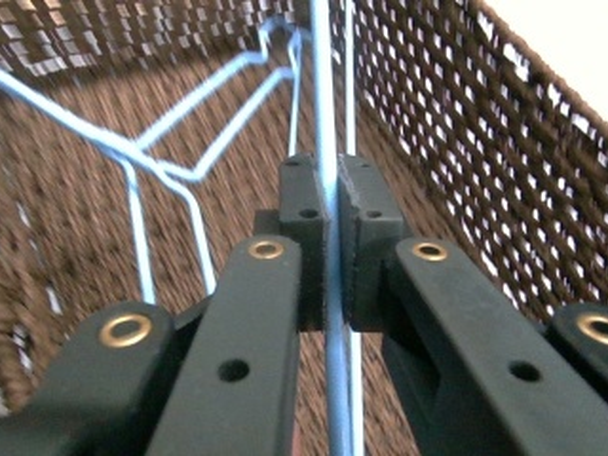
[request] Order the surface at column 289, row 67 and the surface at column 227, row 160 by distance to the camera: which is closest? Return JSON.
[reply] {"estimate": "surface at column 227, row 160"}
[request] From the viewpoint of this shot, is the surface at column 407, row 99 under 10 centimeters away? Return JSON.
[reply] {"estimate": false}
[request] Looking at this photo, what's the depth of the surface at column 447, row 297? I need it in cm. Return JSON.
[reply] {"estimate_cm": 6.6}
